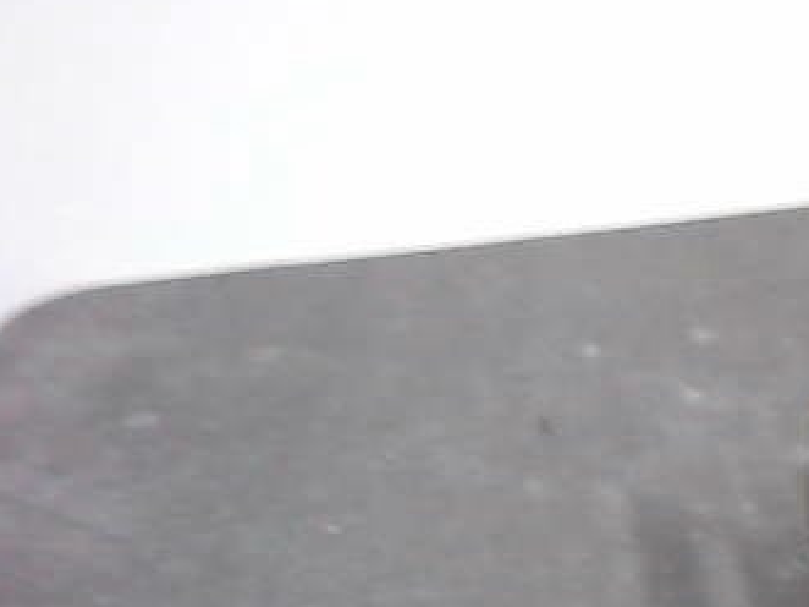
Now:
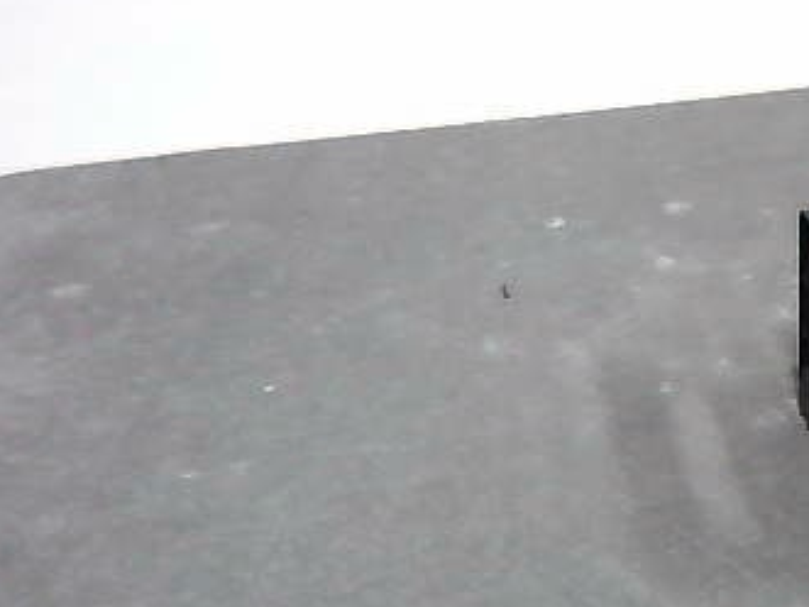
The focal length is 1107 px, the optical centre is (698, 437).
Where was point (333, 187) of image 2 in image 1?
[382, 309]
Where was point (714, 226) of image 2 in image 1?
[739, 357]
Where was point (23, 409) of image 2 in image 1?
[107, 549]
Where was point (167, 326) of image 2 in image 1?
[235, 461]
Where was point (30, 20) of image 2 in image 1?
[101, 151]
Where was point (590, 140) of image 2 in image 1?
[621, 260]
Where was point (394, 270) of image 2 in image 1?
[442, 402]
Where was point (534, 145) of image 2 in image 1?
[569, 265]
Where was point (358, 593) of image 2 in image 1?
out of view
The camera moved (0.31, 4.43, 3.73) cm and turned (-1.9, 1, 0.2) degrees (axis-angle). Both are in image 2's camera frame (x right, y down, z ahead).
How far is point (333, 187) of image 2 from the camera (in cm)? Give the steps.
Match in image 1: (382, 309)
Lens distortion: small
Corrected for the turn = (382, 309) rotated by (1.9, -1, -0.2) degrees = (359, 272)
Shift in y = 272 − 187 = 85 px
Pixels from centre = 272 − 437 = -165 px
Depth = (focal length × move down − pixels from centre × move ahead) ÷ shift = (1107 × 4.43 − (-165) × 3.73) ÷ 85 = (4904.01 − (-615.45)) ÷ 85 = 5519.46 ÷ 85 = 64.9 cm
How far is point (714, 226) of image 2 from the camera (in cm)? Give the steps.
Match in image 1: (739, 357)
Lens distortion: small
Corrected for the turn = (739, 357) rotated by (1.9, -1, -0.2) degrees = (719, 320)
Shift in y = 320 − 226 = 94 px
Pixels from centre = 320 − 437 = -117 px
Depth = (focal length × move down − pixels from centre × move ahead) ÷ shift = (1107 × 4.43 − (-117) × 3.73) ÷ 94 = (4904.01 − (-436.41)) ÷ 94 = 5340.42 ÷ 94 = 56.8 cm
